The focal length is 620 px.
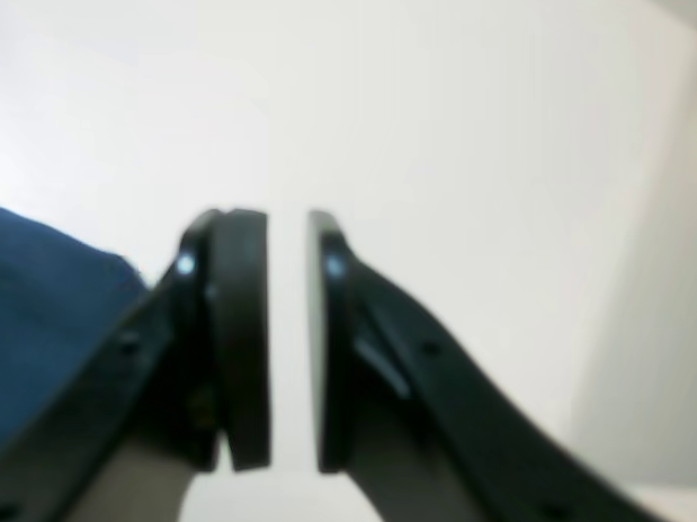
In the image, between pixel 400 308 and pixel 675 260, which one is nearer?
pixel 400 308

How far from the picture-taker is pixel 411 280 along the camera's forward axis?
301 mm

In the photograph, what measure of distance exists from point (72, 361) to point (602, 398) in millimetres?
250

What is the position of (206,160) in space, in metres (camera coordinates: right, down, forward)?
(-0.066, -0.046, 0.284)

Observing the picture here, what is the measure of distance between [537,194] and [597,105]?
100 millimetres

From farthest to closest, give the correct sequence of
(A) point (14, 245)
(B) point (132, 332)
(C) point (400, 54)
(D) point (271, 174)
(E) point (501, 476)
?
(C) point (400, 54) → (D) point (271, 174) → (A) point (14, 245) → (B) point (132, 332) → (E) point (501, 476)

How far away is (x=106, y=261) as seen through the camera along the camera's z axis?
0.243 metres

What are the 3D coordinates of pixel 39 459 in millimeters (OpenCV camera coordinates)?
(-33, 21, 61)

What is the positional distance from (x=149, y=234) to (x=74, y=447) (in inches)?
8.00

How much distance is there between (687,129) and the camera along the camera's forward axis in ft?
1.466

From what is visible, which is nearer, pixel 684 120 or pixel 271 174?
pixel 271 174

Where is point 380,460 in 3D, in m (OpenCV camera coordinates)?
(0.004, 0.029, 0.089)

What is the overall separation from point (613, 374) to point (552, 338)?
3.8 centimetres

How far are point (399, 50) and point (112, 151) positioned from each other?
182 mm

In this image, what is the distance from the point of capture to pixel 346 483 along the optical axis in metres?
0.244

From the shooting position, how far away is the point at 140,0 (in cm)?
30.9

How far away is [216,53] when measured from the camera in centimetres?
31.4

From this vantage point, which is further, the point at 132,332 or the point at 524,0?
the point at 524,0

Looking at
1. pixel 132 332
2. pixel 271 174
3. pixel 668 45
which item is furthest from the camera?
pixel 668 45

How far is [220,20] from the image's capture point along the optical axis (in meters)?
0.324

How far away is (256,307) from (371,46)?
299mm

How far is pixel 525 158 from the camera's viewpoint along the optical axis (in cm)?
37.0

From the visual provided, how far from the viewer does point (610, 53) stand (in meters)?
0.451
